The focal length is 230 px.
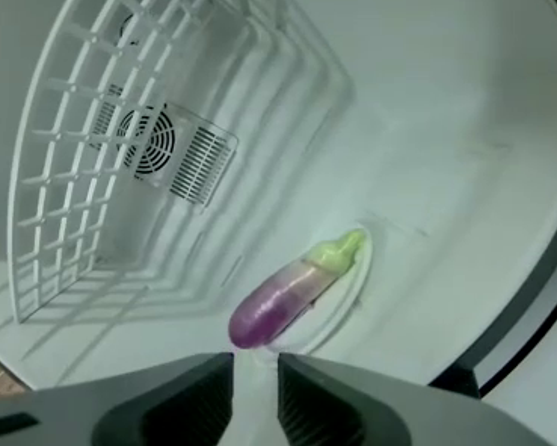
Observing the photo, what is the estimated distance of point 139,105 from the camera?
19.1 cm

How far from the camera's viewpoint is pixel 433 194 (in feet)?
0.485

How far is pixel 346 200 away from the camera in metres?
0.274

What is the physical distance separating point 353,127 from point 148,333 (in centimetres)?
33.7

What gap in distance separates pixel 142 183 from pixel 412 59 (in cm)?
31.0

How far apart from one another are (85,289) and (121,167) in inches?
6.02

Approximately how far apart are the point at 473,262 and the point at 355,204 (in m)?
0.171

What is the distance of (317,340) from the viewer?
0.160 meters

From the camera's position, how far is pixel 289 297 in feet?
0.600

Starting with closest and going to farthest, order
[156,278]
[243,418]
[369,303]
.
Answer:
1. [369,303]
2. [243,418]
3. [156,278]

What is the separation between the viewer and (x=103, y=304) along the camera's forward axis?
0.212 meters

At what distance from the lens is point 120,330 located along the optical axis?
0.200 metres

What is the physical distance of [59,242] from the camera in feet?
0.534

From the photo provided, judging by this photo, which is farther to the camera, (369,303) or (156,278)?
(156,278)

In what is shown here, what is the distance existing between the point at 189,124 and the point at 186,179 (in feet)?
0.215

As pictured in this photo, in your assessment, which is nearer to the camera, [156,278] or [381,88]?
[381,88]

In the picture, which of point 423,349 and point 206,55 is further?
point 206,55

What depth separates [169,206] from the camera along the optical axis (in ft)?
0.909

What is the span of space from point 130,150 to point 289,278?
224mm

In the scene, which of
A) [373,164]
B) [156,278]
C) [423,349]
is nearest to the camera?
[423,349]

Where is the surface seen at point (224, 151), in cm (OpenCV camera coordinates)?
(-6.3, -8.5, 26.2)

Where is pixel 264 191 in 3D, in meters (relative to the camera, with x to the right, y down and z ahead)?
(-0.016, -0.039, 0.276)

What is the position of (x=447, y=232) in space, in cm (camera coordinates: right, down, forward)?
(10.0, 0.3, 12.0)
